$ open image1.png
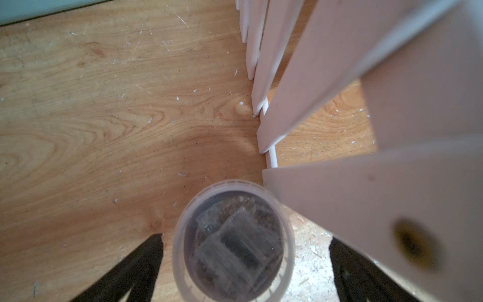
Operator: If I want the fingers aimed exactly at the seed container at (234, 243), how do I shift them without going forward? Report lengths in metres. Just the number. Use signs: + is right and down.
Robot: (-0.006, 0.002)
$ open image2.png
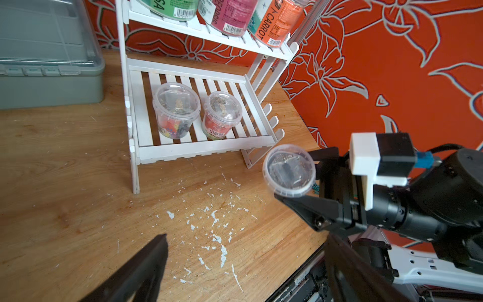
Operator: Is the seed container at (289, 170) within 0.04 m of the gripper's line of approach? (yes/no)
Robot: No
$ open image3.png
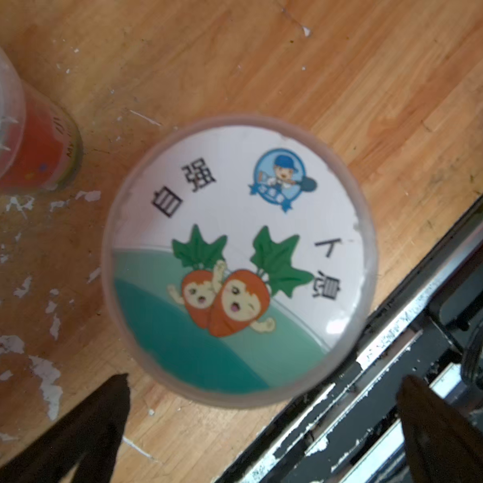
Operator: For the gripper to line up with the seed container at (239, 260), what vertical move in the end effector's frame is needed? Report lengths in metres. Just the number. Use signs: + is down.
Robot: -0.045
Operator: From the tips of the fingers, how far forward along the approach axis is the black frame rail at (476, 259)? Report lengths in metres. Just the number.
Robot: 0.084
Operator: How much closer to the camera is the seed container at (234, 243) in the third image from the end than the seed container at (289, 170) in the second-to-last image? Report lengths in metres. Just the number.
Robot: 0.130
